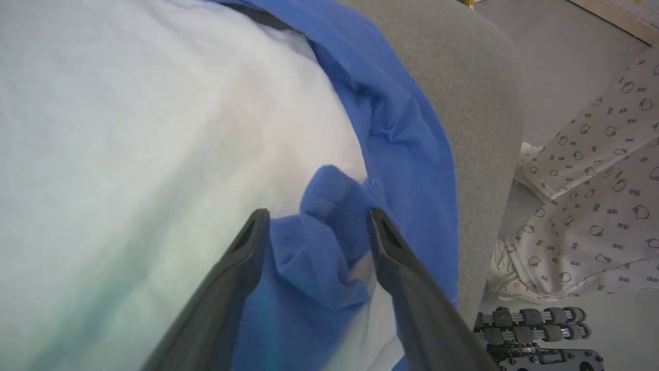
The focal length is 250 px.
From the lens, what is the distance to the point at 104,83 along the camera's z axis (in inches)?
8.38

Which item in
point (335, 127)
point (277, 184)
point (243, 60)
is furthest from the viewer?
point (243, 60)

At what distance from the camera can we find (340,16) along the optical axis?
0.780ft

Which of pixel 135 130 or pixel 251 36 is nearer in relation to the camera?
pixel 135 130

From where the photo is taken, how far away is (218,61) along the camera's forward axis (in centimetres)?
22.9

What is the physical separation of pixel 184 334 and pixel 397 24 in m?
0.294

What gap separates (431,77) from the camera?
228 millimetres

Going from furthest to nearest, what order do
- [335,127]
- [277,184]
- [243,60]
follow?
[243,60] > [335,127] > [277,184]

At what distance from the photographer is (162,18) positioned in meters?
0.244

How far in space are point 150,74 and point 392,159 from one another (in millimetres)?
222

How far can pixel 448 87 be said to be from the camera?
8.91 inches

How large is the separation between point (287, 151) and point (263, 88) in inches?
2.61

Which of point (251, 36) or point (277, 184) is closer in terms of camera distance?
point (277, 184)

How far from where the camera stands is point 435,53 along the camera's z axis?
0.245 metres

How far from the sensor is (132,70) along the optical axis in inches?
8.76

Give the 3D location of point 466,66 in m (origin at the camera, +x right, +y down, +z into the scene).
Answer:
(0.135, -0.109, 0.245)

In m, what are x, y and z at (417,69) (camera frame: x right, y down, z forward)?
(0.081, -0.097, 0.227)

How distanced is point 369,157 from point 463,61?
14.8 centimetres

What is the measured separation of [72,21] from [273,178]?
0.250 meters

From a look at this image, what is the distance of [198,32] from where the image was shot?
0.799 ft

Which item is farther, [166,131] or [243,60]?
[243,60]

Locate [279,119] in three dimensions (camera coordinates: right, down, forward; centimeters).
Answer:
(-3.8, -4.8, 20.8)

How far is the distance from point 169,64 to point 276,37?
0.100 meters
